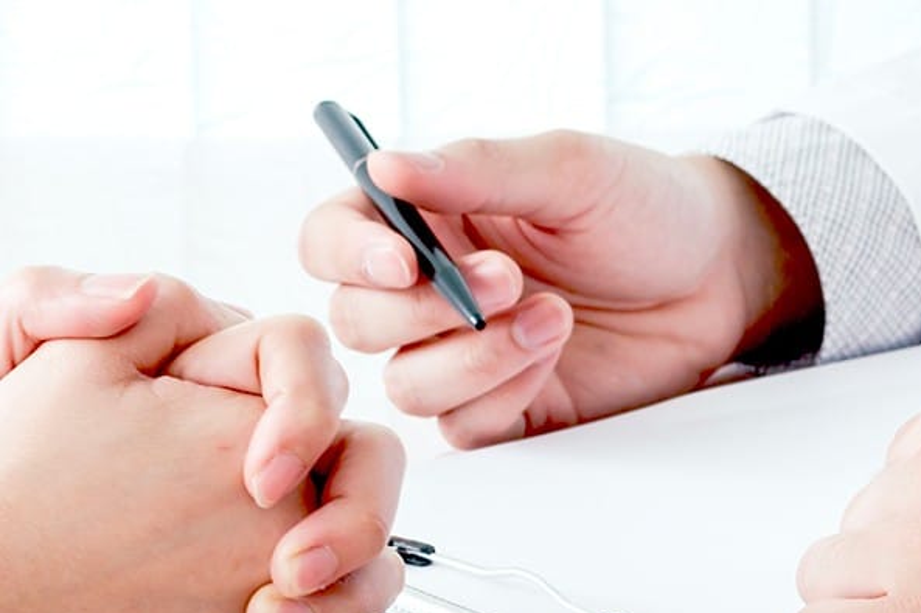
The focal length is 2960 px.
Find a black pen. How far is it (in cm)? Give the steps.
Position in the image: (398, 210)
Endpoints: (320, 104), (482, 326)
Size in the image = √((482 - 320)² + (326 - 104)²) = 275 px
Real size ≈ 10.1 cm
Depth = focal length · real size / size in the image = 2960 · 10.1 / 275 = 108.7 cm
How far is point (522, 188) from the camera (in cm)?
112.7
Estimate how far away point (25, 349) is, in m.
0.831
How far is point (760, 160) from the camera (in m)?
1.248
